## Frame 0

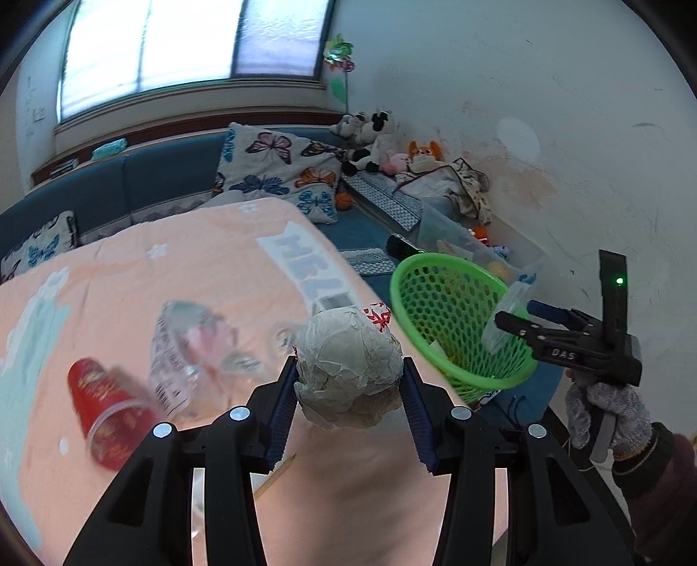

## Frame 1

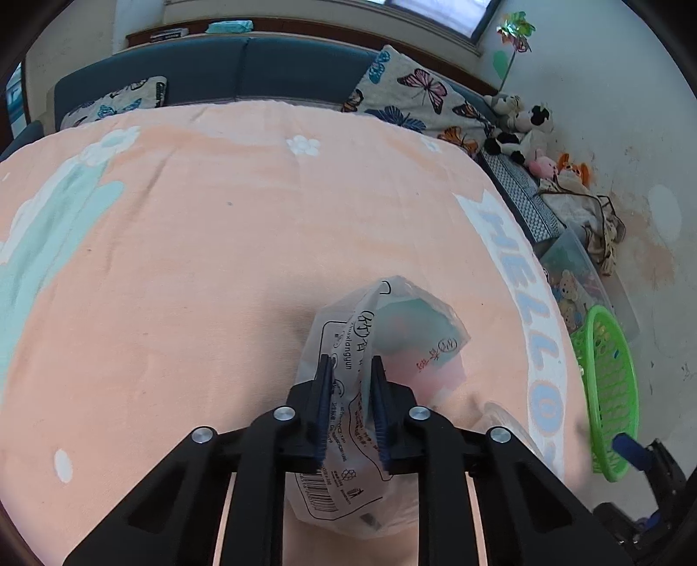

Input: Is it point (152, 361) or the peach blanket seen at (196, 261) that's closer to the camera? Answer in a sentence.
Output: Comparing point (152, 361) with the peach blanket seen at (196, 261), the nearer to the camera is point (152, 361).
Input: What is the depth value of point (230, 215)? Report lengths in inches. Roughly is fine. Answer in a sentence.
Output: From where the picture was taken, point (230, 215) is about 7 inches away.
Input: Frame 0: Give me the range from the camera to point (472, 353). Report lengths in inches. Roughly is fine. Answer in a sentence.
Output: The distance between the camera and point (472, 353) comes out to 20 inches.
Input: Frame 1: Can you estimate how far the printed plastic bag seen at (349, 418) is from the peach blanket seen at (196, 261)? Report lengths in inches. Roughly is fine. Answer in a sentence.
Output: Measured in 3D, the distance from the peach blanket seen at (196, 261) to the printed plastic bag seen at (349, 418) is 5 inches.
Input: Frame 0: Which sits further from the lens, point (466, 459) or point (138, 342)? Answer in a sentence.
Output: Between point (138, 342) and point (466, 459), the greater distance from the camera belongs to point (138, 342).
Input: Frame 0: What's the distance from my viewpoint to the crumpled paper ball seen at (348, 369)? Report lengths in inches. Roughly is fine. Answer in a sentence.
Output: From the lens, the crumpled paper ball seen at (348, 369) is about 4 inches away.
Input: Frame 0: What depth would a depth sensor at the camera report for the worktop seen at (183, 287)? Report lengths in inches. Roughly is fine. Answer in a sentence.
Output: The scene depth at the worktop seen at (183, 287) is 13 inches.
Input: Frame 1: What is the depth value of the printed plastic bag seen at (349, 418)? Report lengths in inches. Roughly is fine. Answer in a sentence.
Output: The printed plastic bag seen at (349, 418) has a depth from the camera of 4 inches.
